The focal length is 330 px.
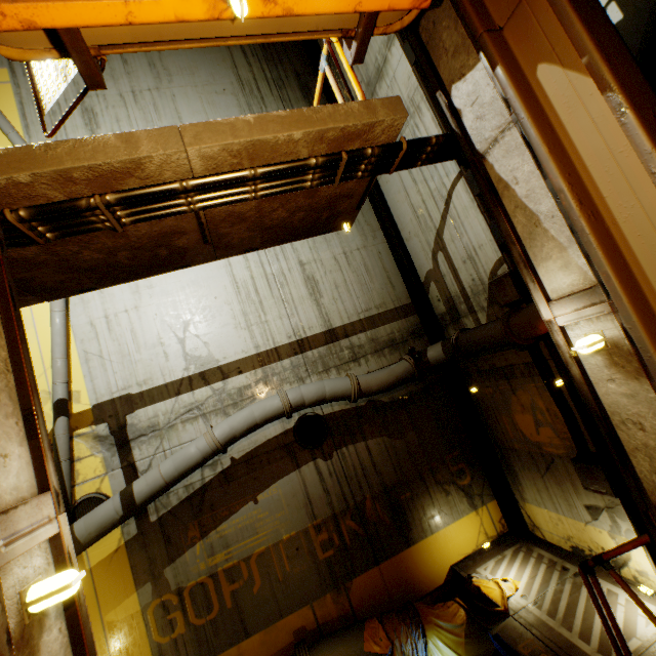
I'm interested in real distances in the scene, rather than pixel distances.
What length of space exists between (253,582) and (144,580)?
2141 millimetres

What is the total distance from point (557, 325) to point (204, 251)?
374cm

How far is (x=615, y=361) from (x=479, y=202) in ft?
14.7

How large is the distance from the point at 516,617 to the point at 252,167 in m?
8.13

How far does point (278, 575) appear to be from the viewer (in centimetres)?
696

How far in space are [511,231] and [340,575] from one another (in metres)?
7.78

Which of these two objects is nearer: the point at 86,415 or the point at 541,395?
the point at 541,395

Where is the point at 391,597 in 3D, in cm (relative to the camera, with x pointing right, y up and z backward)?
(140, -598, -729)

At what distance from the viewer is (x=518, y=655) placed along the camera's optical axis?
516 centimetres

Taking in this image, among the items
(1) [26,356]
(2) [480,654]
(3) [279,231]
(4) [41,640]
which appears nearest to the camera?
(4) [41,640]

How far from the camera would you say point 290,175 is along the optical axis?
3148mm

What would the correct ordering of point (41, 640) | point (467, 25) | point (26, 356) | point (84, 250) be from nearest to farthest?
1. point (41, 640)
2. point (26, 356)
3. point (467, 25)
4. point (84, 250)

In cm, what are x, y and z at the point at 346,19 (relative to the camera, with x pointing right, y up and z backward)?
(13, 218, -232)

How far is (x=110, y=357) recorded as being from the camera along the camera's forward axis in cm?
729

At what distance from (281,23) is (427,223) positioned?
6.24 metres

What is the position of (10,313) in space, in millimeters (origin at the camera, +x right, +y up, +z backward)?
(-1786, 84, -1847)

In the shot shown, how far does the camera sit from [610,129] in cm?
189

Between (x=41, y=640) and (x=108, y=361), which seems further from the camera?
(x=108, y=361)

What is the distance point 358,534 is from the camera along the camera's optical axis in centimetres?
746

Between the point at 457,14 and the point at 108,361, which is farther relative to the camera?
the point at 108,361

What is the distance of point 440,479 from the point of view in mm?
8125

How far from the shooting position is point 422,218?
7.93 metres

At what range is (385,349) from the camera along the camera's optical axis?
8641 millimetres
